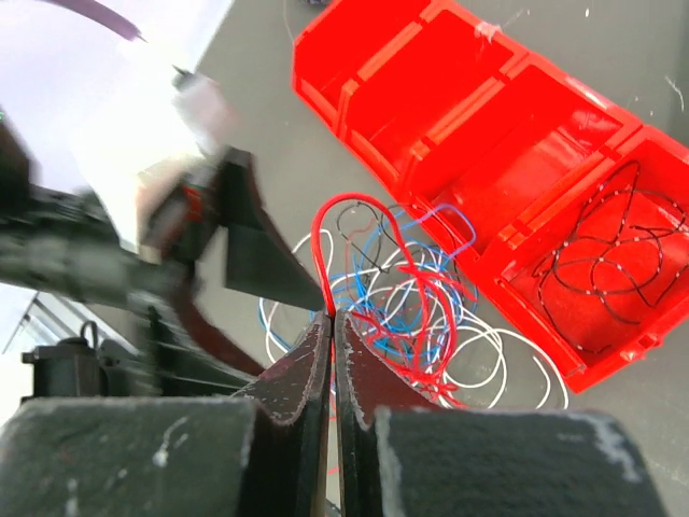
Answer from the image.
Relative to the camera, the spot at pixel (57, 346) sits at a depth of 18 inches.
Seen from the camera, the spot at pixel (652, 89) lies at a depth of 16 inches.
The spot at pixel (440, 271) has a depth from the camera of 17 inches.
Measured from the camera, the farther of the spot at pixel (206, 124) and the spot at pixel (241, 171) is the spot at pixel (241, 171).
